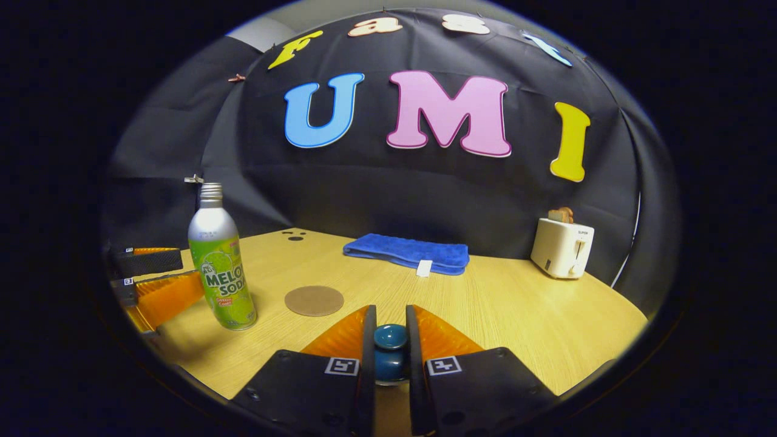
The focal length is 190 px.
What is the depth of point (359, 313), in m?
0.127
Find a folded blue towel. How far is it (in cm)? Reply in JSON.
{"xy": [407, 252], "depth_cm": 57.8}
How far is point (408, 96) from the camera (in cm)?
52.5
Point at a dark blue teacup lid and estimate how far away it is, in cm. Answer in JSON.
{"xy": [390, 358], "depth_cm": 8.4}
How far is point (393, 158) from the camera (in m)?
0.621
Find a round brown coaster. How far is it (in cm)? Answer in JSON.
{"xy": [314, 300], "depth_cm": 28.5}
